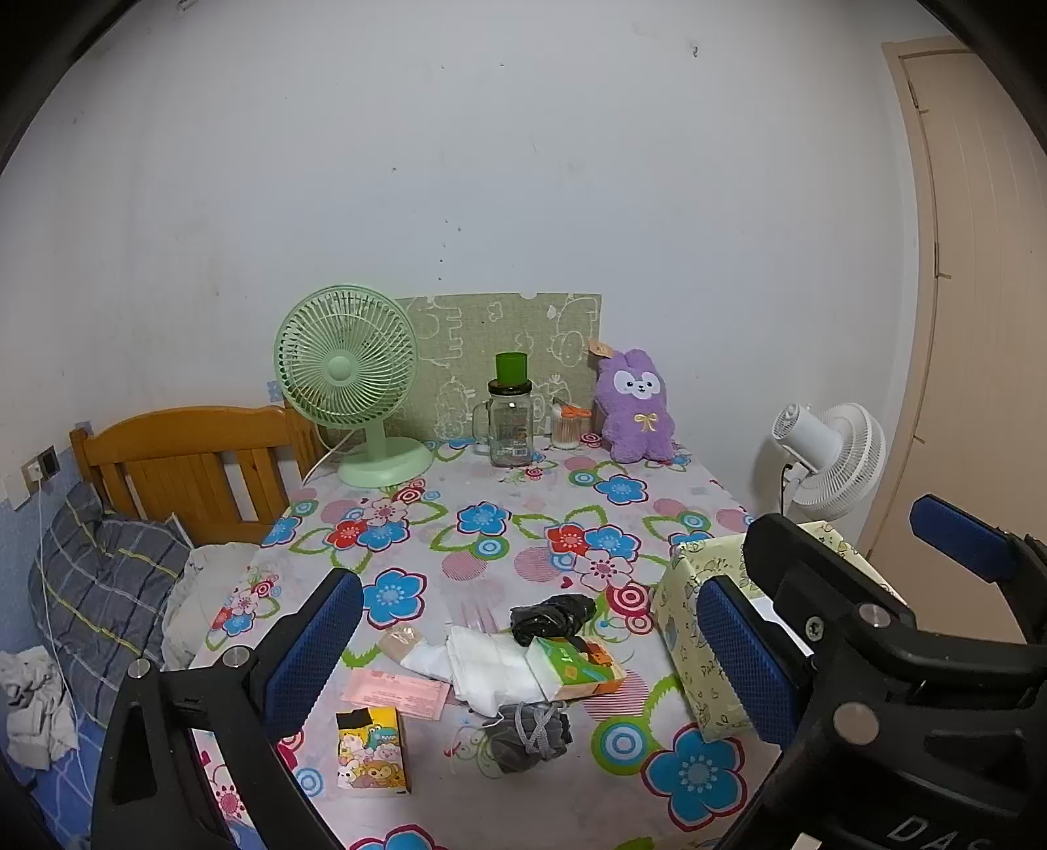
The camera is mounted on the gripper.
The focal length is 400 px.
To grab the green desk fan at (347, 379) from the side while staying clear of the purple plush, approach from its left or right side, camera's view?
Left
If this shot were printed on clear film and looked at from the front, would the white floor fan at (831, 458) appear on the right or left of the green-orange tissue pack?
Right
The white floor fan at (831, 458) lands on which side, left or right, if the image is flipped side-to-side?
Left
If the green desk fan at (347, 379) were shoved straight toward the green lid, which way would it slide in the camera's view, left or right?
Right
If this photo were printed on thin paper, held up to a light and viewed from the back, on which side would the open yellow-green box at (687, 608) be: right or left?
Left
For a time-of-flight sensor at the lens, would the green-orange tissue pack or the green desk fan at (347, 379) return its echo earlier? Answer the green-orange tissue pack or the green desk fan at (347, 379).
The green-orange tissue pack
